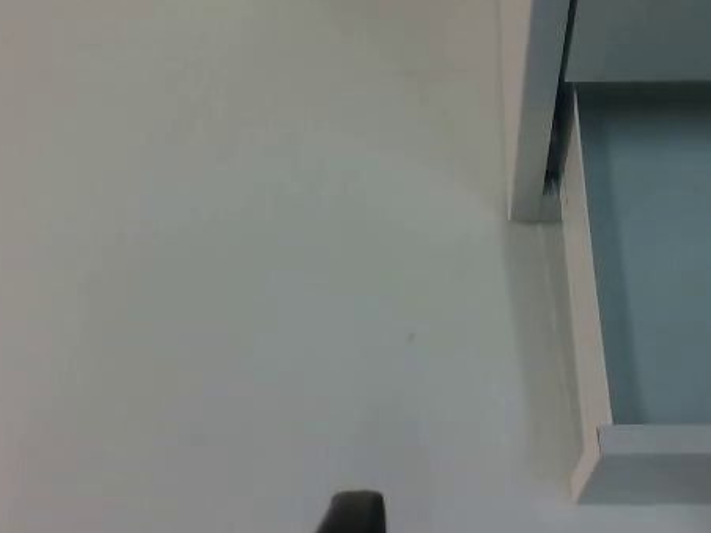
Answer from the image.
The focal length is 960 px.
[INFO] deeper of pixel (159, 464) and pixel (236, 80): Pixel (236, 80).
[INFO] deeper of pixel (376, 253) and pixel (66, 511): Pixel (376, 253).
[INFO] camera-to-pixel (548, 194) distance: 48.2 centimeters.
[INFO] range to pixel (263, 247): 50.3 centimeters.
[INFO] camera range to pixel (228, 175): 53.4 centimeters.
